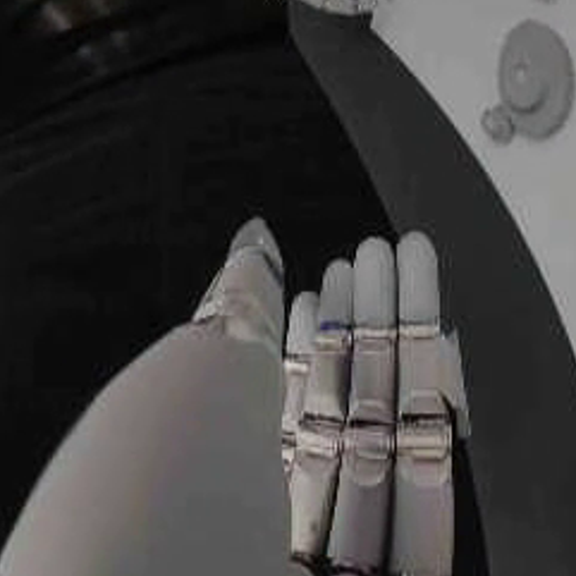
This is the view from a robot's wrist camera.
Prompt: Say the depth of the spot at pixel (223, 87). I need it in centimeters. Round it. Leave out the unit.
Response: 121

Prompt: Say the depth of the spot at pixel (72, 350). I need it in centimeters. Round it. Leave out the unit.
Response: 68

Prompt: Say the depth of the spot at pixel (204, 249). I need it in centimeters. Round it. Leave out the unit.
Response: 84

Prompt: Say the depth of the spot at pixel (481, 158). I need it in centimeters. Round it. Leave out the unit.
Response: 27

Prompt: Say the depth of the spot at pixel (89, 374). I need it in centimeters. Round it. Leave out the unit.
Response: 65

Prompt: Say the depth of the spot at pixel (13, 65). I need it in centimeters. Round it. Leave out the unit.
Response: 100

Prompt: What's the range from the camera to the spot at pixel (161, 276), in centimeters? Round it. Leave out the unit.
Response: 79

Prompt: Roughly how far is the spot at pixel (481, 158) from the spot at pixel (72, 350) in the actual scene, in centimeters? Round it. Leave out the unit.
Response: 83

